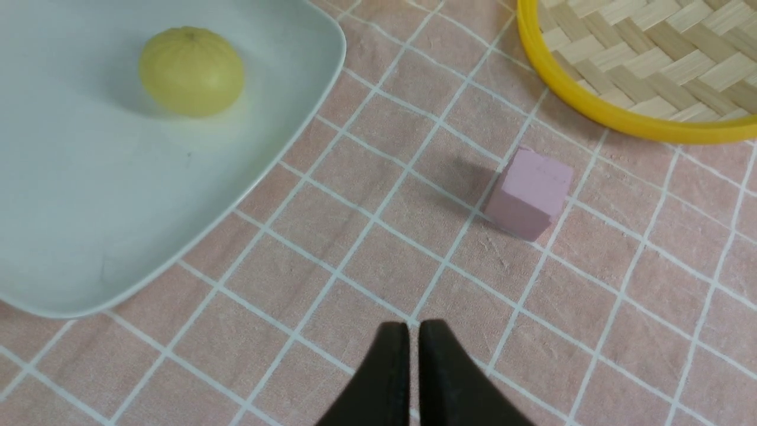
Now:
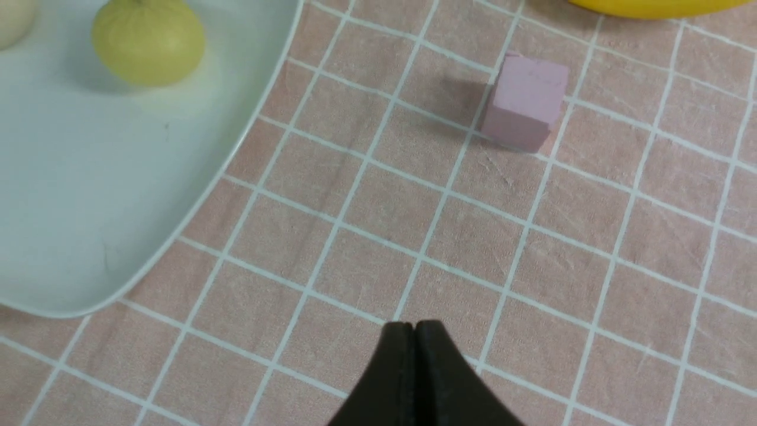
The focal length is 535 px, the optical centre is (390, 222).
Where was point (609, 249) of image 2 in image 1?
[592, 346]
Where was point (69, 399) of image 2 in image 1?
[30, 405]
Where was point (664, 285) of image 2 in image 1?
[641, 389]
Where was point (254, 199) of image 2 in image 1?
[259, 237]
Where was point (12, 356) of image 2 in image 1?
out of view
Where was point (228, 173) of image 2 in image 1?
[239, 208]
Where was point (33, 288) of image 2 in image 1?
[22, 284]
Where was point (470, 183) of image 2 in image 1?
[468, 258]
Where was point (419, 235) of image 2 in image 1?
[412, 299]
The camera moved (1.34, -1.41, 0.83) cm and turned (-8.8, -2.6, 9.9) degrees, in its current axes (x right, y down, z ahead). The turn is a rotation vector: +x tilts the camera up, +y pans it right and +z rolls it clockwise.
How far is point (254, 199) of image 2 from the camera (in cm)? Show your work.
In image 1: (259, 237)
Lens distortion: small
Without the rotation = (259, 237) rotated by (8.8, 2.6, -9.9) degrees = (281, 175)
Disparity in x = 281 - 254 = 27 px
Pixels from centre = 281 - 390 = -109 px
Depth = (focal length * move right - pixels from centre * move ahead) / disparity = (535 * 1.34 - (-109) * 0.83) / 27 = (716.9 - (-90.47)) / 27 = 807.37 / 27 = 29.9 cm
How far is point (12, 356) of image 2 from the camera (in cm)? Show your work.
In image 1: out of view, so can't triangulate
Depth by eye: about 27.2 cm
